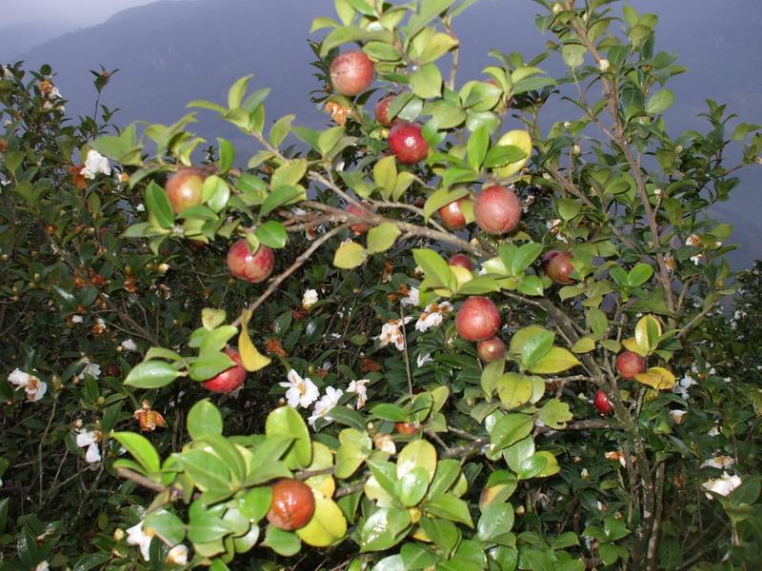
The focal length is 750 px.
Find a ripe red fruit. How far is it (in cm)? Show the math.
Location: (290, 504)
Opposite edges: (286, 530), (296, 480)
Size in the image = √((296 - 286)² + (530 - 480)²) = 51 px
Real size ≈ 3.5 cm
Depth = focal length · real size / size in the image = 750 · 3.5 / 51 = 51.5 cm
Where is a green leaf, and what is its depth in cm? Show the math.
Location: (293, 430)
Opposite edges: (276, 408), (308, 465)
Size in the image = √((308 - 276)² + (465 - 408)²) = 65 px
Real size ≈ 4.7 cm
Depth = focal length · real size / size in the image = 750 · 4.7 / 65 = 54.2 cm
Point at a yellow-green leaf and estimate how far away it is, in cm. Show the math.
Location: (324, 523)
Opposite edges: (316, 546), (330, 499)
Size in the image = √((330 - 316)² + (546 - 499)²) = 49 px
Real size ≈ 3.6 cm
Depth = focal length · real size / size in the image = 750 · 3.6 / 49 = 55.1 cm
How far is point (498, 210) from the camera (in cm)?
59.1
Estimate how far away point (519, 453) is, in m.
0.652
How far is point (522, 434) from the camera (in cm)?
63.0
